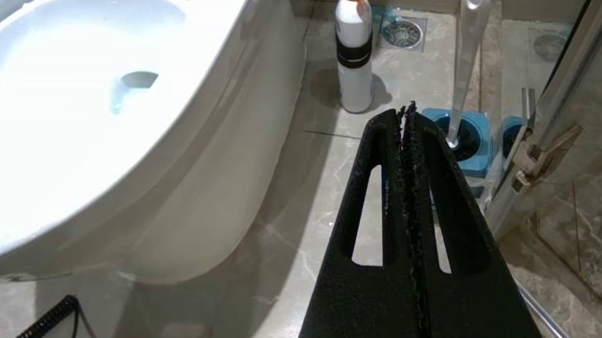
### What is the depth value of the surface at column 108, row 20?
25.8 in

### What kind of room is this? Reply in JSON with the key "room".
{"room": "bathroom"}

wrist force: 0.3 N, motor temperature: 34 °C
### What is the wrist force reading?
0.3 N

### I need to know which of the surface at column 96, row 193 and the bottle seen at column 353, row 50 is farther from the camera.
the bottle seen at column 353, row 50

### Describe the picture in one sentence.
A black gripper points down at a tiled floor beside a white toilet, with a white bottle, a blue holder and a glass panel nearby.

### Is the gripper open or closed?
It is closed.

